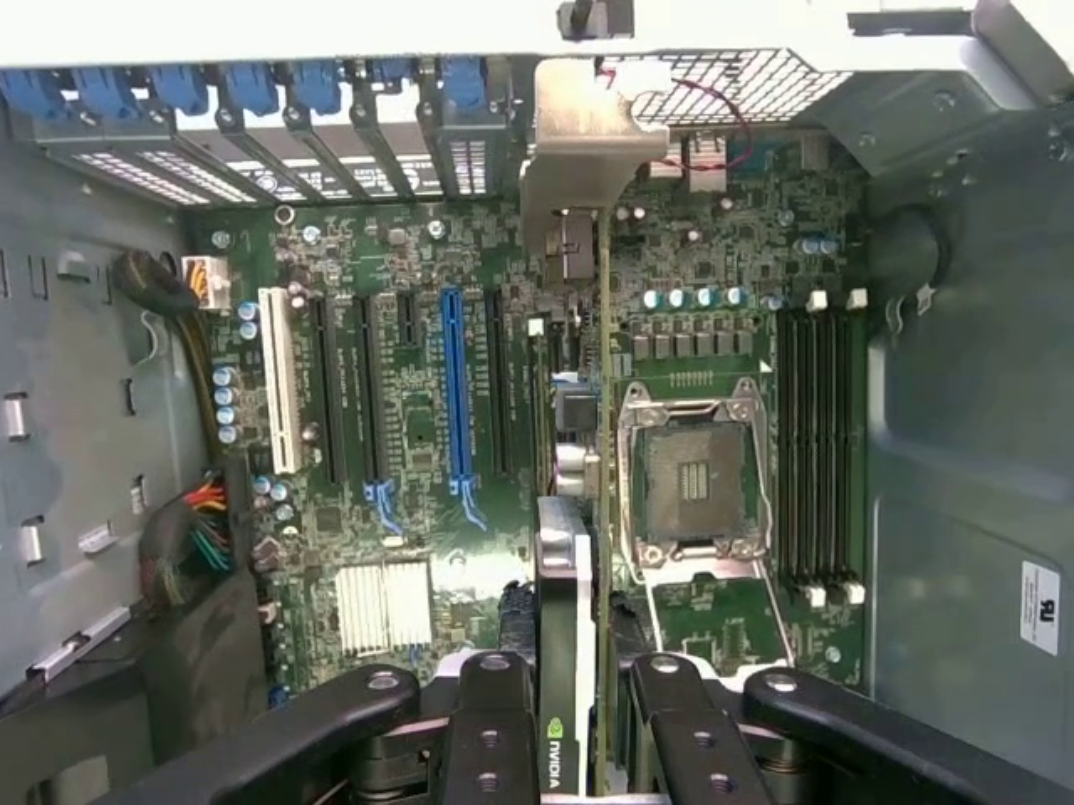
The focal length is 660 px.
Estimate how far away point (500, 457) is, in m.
0.322
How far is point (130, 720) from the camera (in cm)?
20.6
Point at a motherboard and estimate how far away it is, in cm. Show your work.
Pixel: (396, 353)
Edges: (216, 419), (862, 409)
Span in the image = sqrt((862 - 216)**2 + (419 - 409)**2) = 646 px
Physical span ~ 31.7 cm
Depth = focal length * physical span / span in the image = 660 * 31.7 / 646 = 32.4 cm
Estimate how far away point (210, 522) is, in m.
0.290
